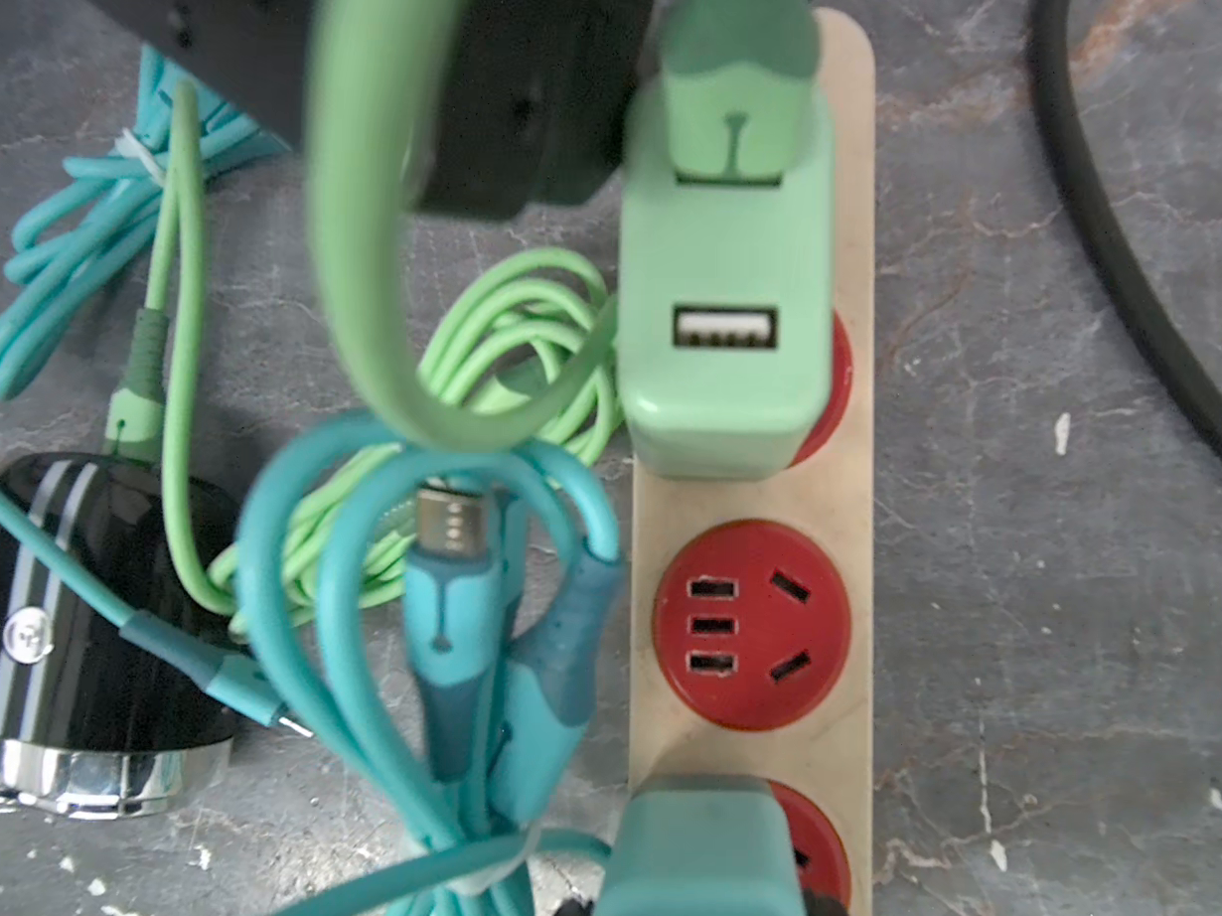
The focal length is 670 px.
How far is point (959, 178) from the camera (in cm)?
15.5
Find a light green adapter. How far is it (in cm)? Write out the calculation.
Position in the image: (726, 251)
Opposite edges: (622, 218), (833, 220)
Apparent span = √((833 - 622)² + (220 - 218)²) = 211 px
Physical span ≈ 2.5 cm
Distance from the camera = focal length × physical span / apparent span = 670 × 2.5 / 211 = 7.9 cm
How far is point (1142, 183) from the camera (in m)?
0.152
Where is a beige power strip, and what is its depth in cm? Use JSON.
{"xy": [819, 496], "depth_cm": 11.5}
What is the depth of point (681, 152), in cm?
7.7
